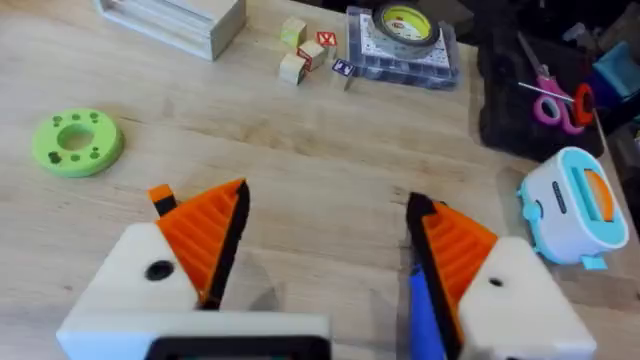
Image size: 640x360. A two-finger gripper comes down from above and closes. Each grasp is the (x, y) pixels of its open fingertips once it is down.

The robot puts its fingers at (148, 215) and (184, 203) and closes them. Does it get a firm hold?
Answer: Yes

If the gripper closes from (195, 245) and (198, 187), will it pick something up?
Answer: No

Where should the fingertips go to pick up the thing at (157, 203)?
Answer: [[144, 213], [186, 199]]

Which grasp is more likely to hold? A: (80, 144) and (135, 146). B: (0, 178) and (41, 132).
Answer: A

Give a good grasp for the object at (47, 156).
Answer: [[52, 189], [86, 141]]

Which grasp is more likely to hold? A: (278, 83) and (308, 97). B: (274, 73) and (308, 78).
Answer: B

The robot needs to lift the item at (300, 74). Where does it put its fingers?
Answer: [[275, 63], [309, 84]]

